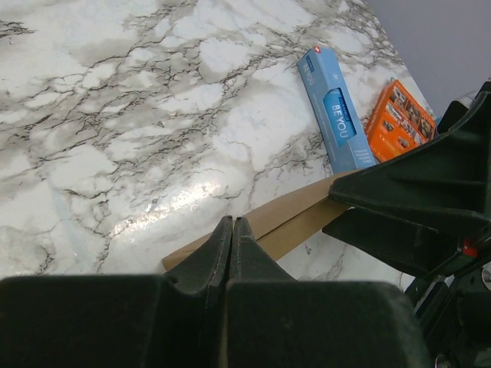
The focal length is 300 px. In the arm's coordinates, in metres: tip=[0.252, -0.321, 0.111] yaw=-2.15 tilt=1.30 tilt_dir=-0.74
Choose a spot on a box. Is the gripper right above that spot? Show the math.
Box: pixel (340, 124)
Where the gripper would land: (175, 255)
Gap right in the picture ≈ 0.176 m
Gap up in the picture ≈ 0.162 m
Picture right, in the arm's axes = (cos(yaw), sin(yaw)) = (cos(-2.15), sin(-2.15)) = (-0.547, -0.837)
Picture up, in the arm's axes = (-sin(yaw), cos(yaw)) = (0.837, -0.547)
Move = gap right · picture right + gap up · picture up = 0.176 · (-0.547, -0.837) + 0.162 · (0.837, -0.547) = (0.039, -0.236) m
Target = tip + move = (0.252, -0.321) + (0.039, -0.236) = (0.291, -0.557) m
Length of the move = √(0.039² + (-0.236)²) = 0.239 m
Lined up (within 0.02 m)? 0.239 ≥ 0.02, so no
